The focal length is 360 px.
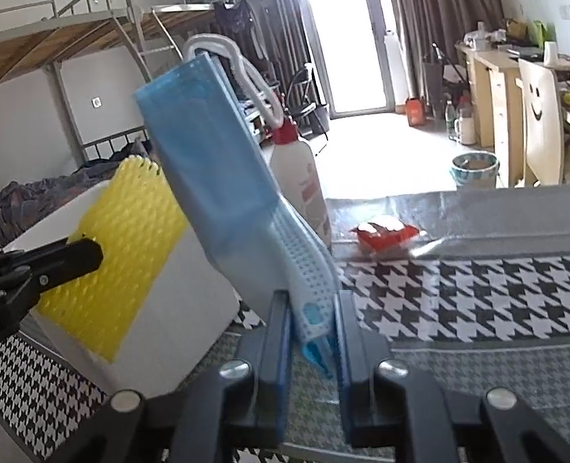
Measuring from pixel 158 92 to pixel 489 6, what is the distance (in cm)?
381.6

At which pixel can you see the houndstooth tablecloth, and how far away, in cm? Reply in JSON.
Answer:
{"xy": [486, 296], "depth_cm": 30.5}

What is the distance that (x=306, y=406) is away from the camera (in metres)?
0.266

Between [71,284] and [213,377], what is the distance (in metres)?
0.139

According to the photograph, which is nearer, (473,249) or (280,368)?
(280,368)

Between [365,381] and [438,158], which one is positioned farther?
[438,158]

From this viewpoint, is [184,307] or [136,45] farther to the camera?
[136,45]

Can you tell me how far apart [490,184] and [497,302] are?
1.496 meters

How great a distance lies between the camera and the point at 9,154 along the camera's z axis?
1888 mm

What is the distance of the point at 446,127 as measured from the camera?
2914mm

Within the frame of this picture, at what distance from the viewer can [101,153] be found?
2573 millimetres

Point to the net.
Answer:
(118,261)

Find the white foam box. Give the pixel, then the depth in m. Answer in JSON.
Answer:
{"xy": [189, 308], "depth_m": 0.321}

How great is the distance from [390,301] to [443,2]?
3.619 m

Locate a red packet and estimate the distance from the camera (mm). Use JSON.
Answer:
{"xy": [383, 232], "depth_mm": 404}

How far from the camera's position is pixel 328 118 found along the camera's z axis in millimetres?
3513

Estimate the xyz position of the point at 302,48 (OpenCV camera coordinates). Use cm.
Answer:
(16.0, -195.6, 347.2)

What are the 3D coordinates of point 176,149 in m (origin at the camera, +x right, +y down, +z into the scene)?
(-0.039, -0.028, 0.120)

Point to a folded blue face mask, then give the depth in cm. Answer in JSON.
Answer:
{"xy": [218, 174], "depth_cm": 12.1}

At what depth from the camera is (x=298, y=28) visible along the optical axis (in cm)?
337.4

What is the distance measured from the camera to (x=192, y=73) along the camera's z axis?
0.383 feet

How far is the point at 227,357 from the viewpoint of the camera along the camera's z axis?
33.5 cm
